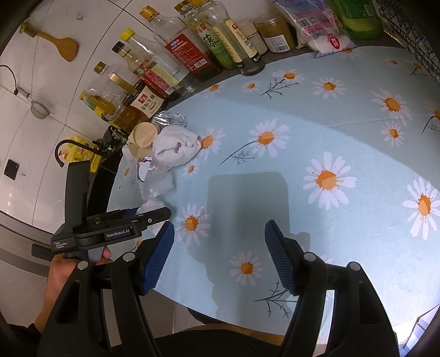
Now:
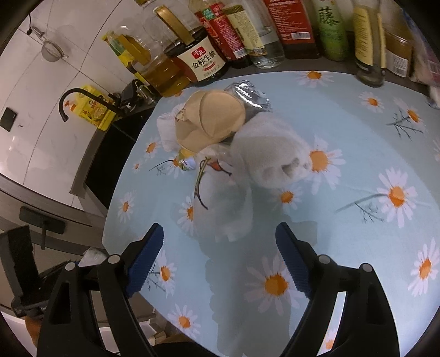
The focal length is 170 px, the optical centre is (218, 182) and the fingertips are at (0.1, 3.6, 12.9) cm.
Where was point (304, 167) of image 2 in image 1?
[191, 146]
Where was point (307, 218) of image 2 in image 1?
[202, 176]
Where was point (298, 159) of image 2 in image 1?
[180, 143]
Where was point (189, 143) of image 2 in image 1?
[139, 157]
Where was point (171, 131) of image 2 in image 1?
[129, 153]
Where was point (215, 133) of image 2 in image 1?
[144, 145]
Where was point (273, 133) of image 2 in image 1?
[164, 134]
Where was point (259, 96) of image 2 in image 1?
[172, 118]
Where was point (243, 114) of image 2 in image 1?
[157, 131]
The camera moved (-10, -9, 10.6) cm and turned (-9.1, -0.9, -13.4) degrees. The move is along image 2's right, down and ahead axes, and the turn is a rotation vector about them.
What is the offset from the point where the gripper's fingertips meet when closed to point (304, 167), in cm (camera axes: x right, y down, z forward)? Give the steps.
Match in image 1: (191, 146)
Lens distortion: too large to triangulate
Depth ≈ 13.7 cm
Right of the camera ≈ 7.7 cm
Down from the camera ≈ -1.3 cm
Offset = (right, down, depth) − fingertips = (7.7, -1.3, 13.7) − (0.1, 3.6, 12.9) = (7.6, -4.9, 0.8) cm
Between the fingers? no
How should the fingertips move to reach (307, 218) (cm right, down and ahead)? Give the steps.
Match in image 1: (202, 176)
Lens distortion: too large to triangulate
Depth ≈ 14.7 cm
Right of the camera ≈ 8.8 cm
Down from the camera ≈ 3.6 cm
Offset = (right, down, depth) − fingertips = (8.8, 3.6, 14.7) − (0.1, 3.6, 12.9) = (8.7, 0.0, 1.8) cm
Between the fingers? no
